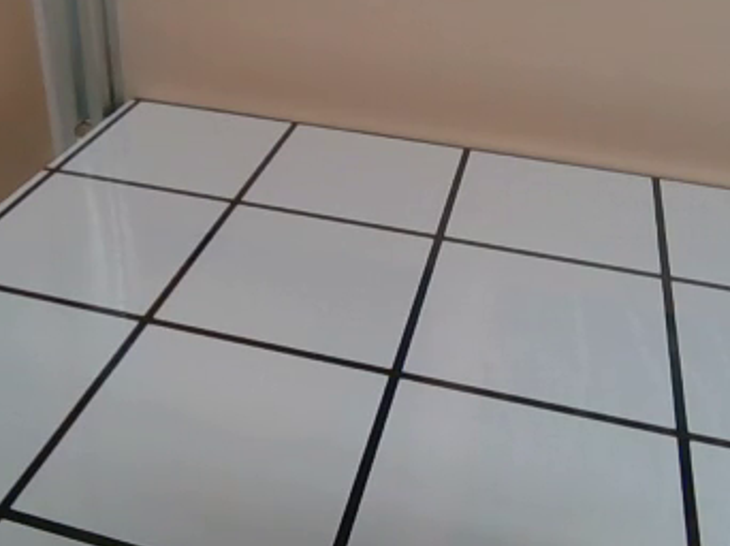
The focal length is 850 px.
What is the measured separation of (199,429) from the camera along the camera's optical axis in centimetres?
28.0

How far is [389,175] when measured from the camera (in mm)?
444

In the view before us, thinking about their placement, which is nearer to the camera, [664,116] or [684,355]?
[684,355]

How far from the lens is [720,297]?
369mm

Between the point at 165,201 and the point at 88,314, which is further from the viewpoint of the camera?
the point at 165,201

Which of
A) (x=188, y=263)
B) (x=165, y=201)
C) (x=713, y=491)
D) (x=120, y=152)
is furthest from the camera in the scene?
(x=120, y=152)

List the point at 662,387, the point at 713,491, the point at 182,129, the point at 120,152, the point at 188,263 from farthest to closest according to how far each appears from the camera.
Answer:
the point at 182,129 > the point at 120,152 > the point at 188,263 > the point at 662,387 > the point at 713,491

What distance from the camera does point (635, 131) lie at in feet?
1.586

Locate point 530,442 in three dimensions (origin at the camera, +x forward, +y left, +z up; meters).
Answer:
(0.288, -0.055, -0.057)

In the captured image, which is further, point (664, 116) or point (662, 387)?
point (664, 116)

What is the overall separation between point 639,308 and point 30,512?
247mm

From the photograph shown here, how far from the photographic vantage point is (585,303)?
1.174 ft

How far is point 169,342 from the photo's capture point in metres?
0.318

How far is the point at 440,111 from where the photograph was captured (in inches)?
19.72

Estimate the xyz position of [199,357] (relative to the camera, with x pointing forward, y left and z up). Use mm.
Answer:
(312, 62, -31)

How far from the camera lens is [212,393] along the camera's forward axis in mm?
296

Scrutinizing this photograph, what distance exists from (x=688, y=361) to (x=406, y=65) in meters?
0.244

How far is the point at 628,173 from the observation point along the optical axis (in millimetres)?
497

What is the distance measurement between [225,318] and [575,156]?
25.6 cm

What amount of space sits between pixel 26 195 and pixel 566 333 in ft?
0.857

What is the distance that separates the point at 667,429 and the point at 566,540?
2.63 inches

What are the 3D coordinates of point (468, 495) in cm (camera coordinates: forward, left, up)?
(26.5, -3.2, -6.9)

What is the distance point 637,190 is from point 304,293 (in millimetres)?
199
